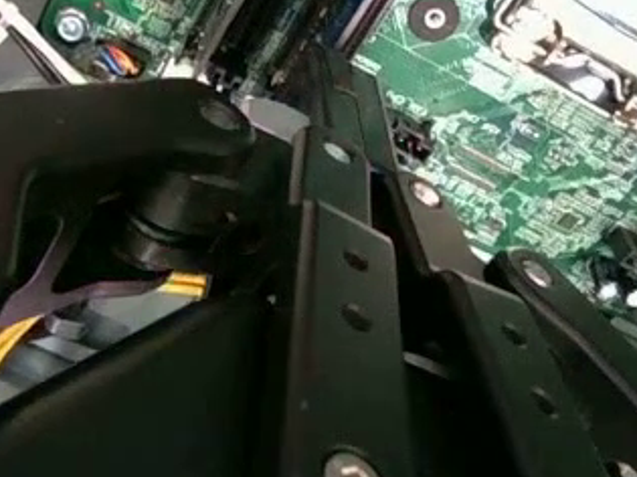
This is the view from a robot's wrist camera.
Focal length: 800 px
What distance separates the spot at [19, 59] from the camera? I need it in cm. Answer: 19.7 centimeters
Find the depth of the spot at [466, 98]. I need it in cm. Answer: 19.8 centimeters
What distance separates the spot at [263, 255] from the camera? I need it in cm. Answer: 10.6 centimeters
Depth to the spot at [633, 174], please. I need it in cm. Answer: 21.2 centimeters
Can you tell how far the spot at [265, 9] is from the camera? I need it in cm. Answer: 17.7 centimeters
